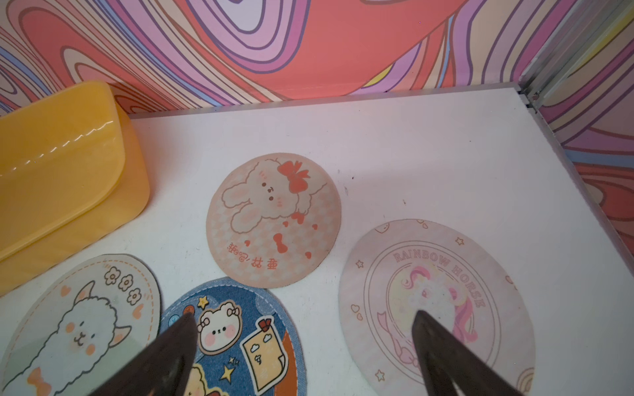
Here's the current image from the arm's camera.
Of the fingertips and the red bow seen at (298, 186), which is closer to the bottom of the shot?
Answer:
The fingertips are closer to the bottom edge than the red bow seen at (298, 186).
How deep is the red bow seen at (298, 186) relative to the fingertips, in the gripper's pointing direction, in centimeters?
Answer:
Something like 22.0 cm.
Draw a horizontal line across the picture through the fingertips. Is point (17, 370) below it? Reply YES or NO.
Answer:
YES.
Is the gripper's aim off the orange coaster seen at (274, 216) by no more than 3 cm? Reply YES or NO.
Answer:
NO
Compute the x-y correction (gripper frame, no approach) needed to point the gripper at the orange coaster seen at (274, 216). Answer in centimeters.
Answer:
Shift 4.7 cm to the left and 6.3 cm down.
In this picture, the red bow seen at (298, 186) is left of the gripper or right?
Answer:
The red bow seen at (298, 186)? left.
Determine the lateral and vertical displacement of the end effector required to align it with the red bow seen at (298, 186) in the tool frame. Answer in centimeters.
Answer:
To line the gripper up with the red bow seen at (298, 186) in its own frame, it should move 1.7 cm to the left and 3.7 cm down.
